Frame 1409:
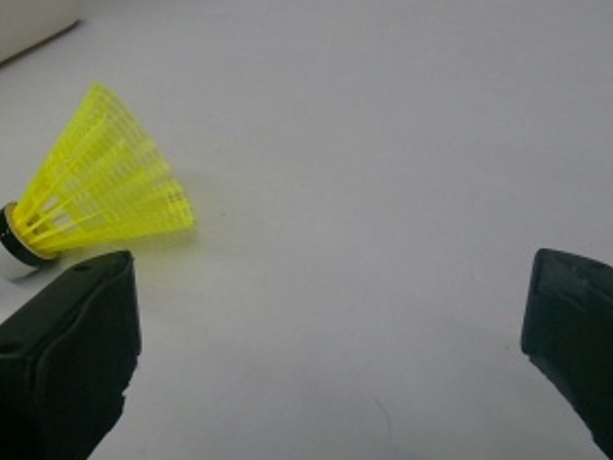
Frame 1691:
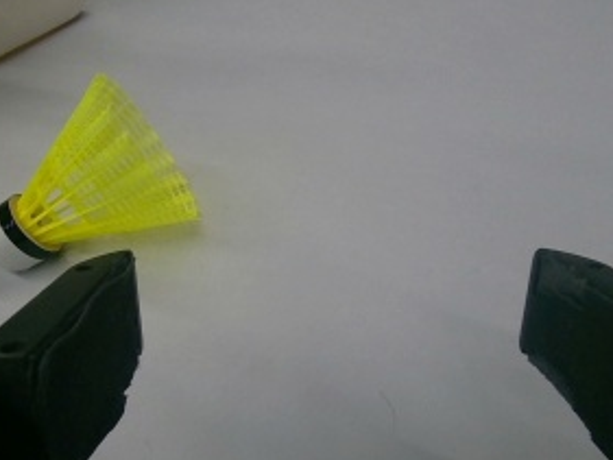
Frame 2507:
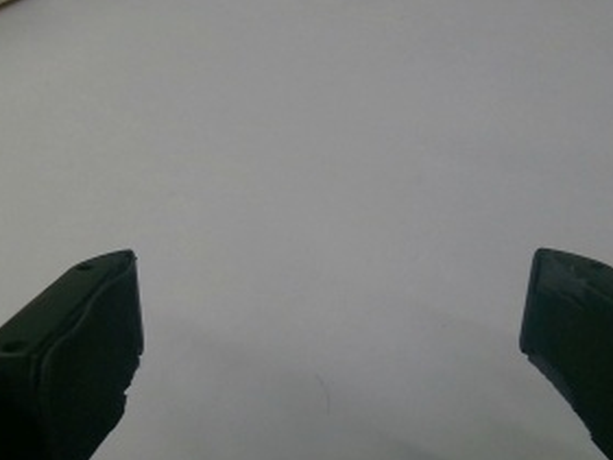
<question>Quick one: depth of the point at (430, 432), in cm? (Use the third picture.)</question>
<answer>roughly 12.7 cm</answer>
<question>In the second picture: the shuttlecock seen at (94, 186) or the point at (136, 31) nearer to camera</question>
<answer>the shuttlecock seen at (94, 186)</answer>
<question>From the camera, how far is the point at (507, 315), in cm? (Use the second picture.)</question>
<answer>roughly 15.1 cm</answer>
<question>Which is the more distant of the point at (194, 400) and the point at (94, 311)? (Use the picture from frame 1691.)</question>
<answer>the point at (194, 400)</answer>
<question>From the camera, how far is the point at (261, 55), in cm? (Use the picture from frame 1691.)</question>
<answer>roughly 31.2 cm</answer>
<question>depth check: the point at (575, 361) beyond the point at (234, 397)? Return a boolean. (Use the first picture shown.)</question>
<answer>false</answer>
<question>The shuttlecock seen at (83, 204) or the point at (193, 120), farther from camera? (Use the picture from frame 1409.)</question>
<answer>the point at (193, 120)</answer>
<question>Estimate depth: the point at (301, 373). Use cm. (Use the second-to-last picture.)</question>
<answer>roughly 14.3 cm</answer>
